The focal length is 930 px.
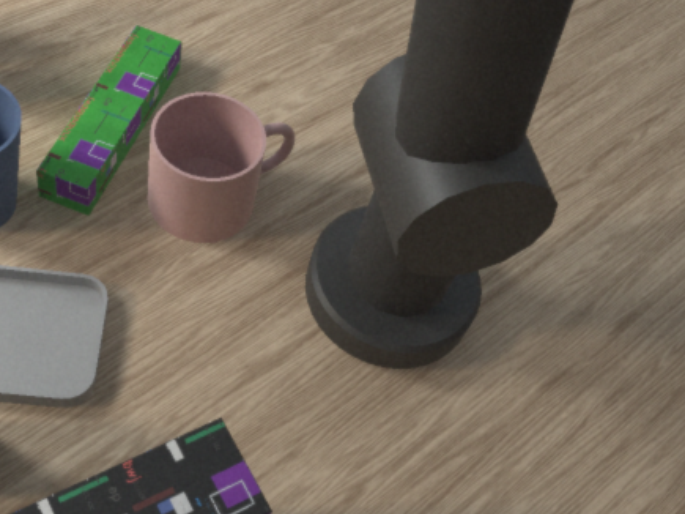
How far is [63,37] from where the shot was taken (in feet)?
2.816

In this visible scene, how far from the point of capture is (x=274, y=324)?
2.414 ft

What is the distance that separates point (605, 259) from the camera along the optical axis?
2.755 feet

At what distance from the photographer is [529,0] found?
1.501 ft

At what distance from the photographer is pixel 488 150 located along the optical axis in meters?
0.558

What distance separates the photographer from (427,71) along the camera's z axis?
1.704 ft

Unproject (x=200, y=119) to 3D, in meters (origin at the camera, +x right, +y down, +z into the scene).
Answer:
(-0.118, -0.115, 0.765)

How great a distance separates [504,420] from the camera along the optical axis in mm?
731

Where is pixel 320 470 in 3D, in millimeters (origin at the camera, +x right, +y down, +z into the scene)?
(-16, 155, 677)

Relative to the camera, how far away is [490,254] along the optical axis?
632 mm

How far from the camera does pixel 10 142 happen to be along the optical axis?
65.2cm
